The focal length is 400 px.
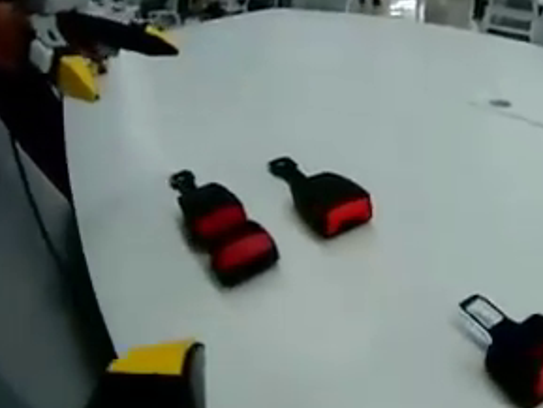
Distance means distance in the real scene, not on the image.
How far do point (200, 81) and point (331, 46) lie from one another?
0.38 meters

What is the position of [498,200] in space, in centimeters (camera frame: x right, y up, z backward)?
(21.9, 0.2, -34.0)

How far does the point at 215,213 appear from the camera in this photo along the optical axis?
343 millimetres

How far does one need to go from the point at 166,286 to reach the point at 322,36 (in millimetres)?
990

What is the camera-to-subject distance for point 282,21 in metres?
1.43

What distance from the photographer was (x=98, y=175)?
1.679 ft

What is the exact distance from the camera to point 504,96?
571 mm

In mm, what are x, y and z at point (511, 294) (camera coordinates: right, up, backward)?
(170, -71, -246)

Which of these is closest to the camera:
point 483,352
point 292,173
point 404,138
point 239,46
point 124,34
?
point 483,352

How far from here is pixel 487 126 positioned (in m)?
0.48

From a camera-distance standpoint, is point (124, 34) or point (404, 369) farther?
point (124, 34)

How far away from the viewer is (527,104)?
1.761ft

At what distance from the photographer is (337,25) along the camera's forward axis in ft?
4.13

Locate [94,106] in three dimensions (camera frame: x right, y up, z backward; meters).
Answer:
(-0.402, 0.194, -0.794)

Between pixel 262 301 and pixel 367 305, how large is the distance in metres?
0.08

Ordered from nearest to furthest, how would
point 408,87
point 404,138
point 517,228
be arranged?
point 517,228, point 404,138, point 408,87

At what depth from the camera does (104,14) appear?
36.2 centimetres

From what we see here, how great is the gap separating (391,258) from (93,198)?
0.36 meters

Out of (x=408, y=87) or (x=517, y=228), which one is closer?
(x=517, y=228)

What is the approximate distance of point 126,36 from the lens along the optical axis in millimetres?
360

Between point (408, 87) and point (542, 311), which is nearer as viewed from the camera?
point (542, 311)

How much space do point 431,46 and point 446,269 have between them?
2.736 feet

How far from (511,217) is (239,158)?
31.9 centimetres
